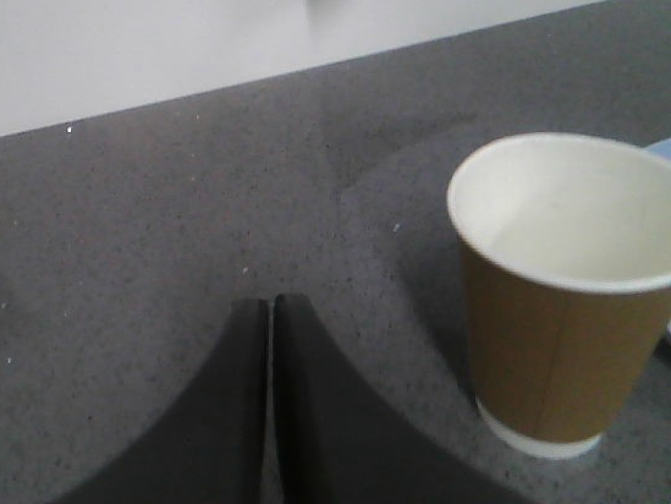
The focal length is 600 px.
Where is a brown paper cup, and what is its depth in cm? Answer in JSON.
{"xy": [561, 217], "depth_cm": 26.8}
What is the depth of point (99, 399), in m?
0.336
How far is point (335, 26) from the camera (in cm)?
60.9
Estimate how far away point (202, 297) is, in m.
0.381
